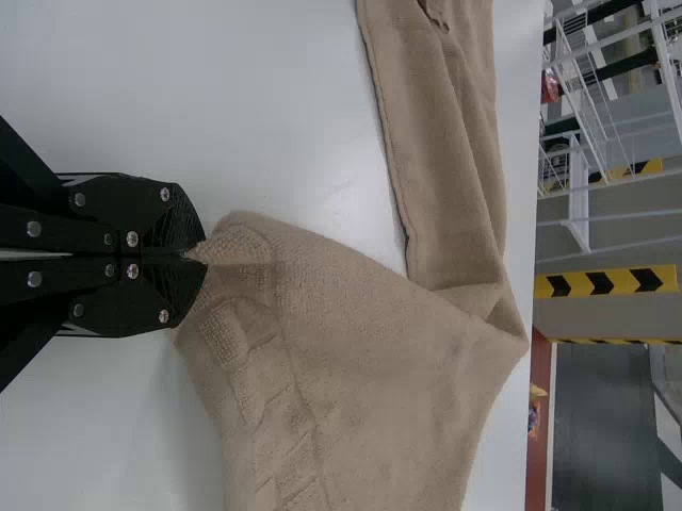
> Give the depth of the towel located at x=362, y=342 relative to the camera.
About 10.1 inches from the camera.
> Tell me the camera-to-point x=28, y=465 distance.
The camera is 6.1 inches from point x=28, y=465.
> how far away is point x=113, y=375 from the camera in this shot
It's 7.1 inches away.
